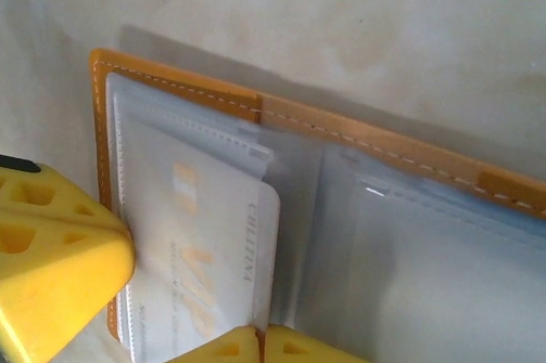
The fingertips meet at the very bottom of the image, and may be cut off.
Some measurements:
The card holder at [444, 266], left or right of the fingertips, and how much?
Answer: right: 31 mm
